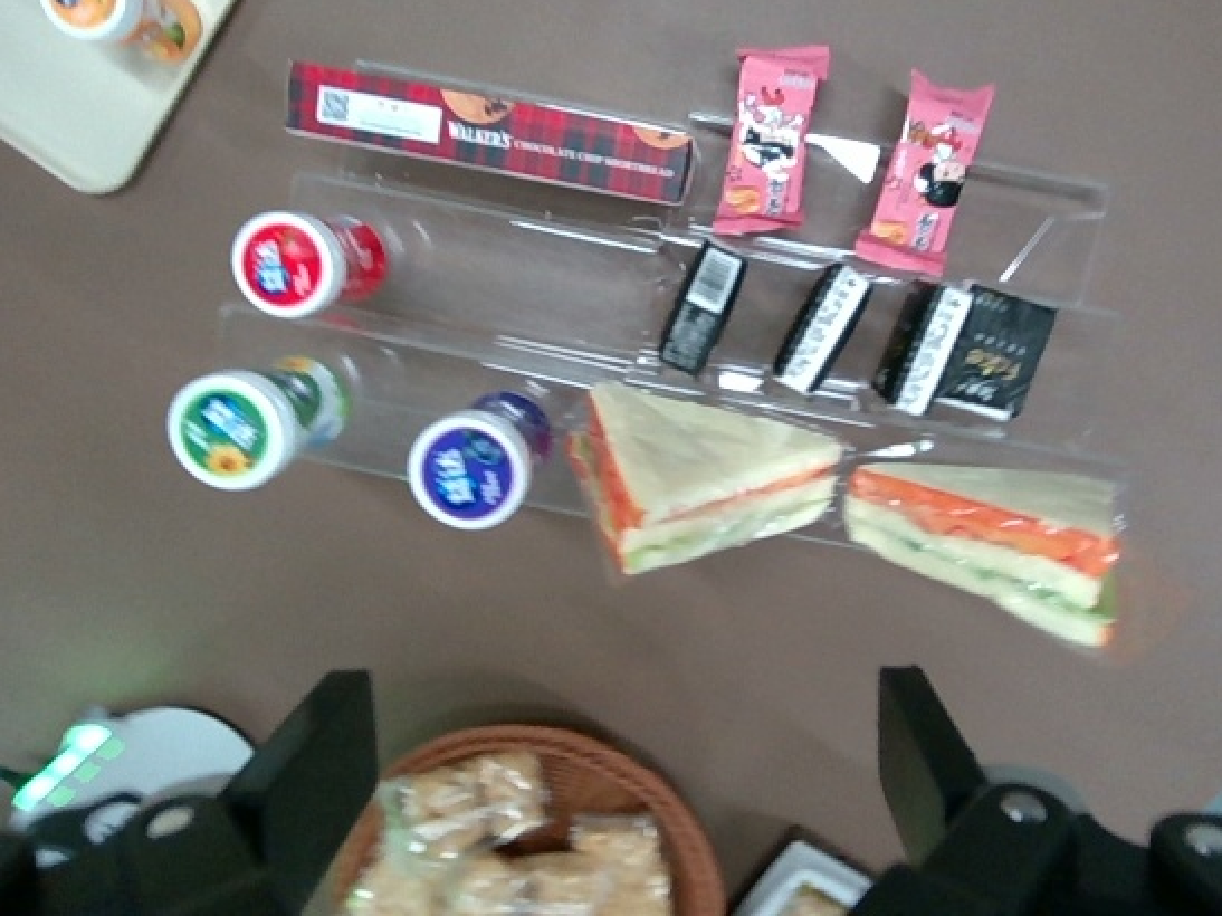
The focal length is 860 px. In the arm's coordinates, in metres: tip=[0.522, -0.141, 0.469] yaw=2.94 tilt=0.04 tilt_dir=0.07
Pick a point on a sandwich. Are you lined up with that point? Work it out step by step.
Sandwich: pixel (686, 479)
Where the gripper would land: (699, 395)
Gap right in the image ≈ -0.003 m
Gap up in the image ≈ -0.025 m
Image right, in the arm's axes = (cos(yaw), sin(yaw)) = (cos(2.94), sin(2.94)) = (-0.980, 0.200)
Image up, in the arm's axes = (-sin(yaw), cos(yaw)) = (-0.200, -0.980)
Move = gap right · image right + gap up · image up = -0.003 · (-0.980, 0.200) + (-0.025) · (-0.200, -0.980) = (0.008, 0.024) m
New position = tip + move = (0.522, -0.141) + (0.008, 0.024) = (0.530, -0.117) m
Length of the move = √(0.008² + 0.024²) = 0.025 m
Lined up (within 0.02 m)? 0.025 ≥ 0.02, so no
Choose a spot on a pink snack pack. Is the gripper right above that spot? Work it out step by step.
Pink snack pack: pixel (910, 229)
Where the gripper would land: (699, 395)
Gap right in the image ≈ 0.131 m
Gap up in the image ≈ 0.091 m
Image right, in the arm's axes = (cos(yaw), sin(yaw)) = (cos(2.94), sin(2.94)) = (-0.980, 0.200)
Image up, in the arm's axes = (-sin(yaw), cos(yaw)) = (-0.200, -0.980)
Move = gap right · image right + gap up · image up = 0.131 · (-0.980, 0.200) + 0.091 · (-0.200, -0.980) = (-0.147, -0.063) m
New position = tip + move = (0.522, -0.141) + (-0.147, -0.063) = (0.375, -0.204) m
Length of the move = √((-0.147)² + (-0.063)²) = 0.160 m
Lined up (within 0.02 m)? 0.160 ≥ 0.02, so no
